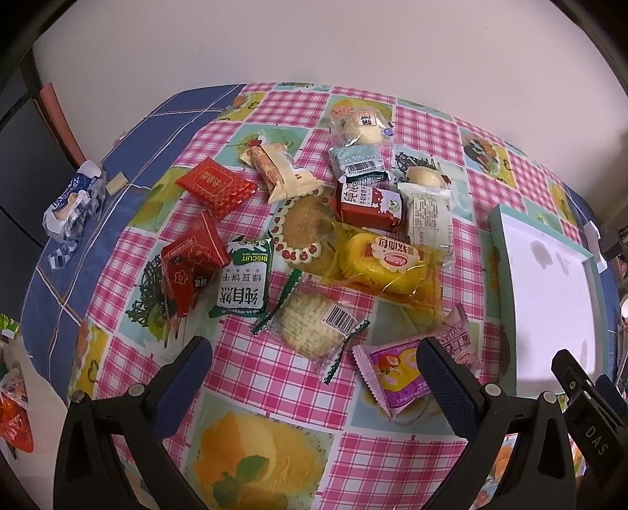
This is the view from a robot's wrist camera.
- 3D distance between the point at (226, 219) and the point at (141, 106): 72 cm.
- depth order the point at (165, 346) vs the point at (228, 168) - farther: The point at (228, 168).
- the point at (311, 382) range from camera: 18 cm.
- lens-to-point at (189, 146) distance: 32 cm.
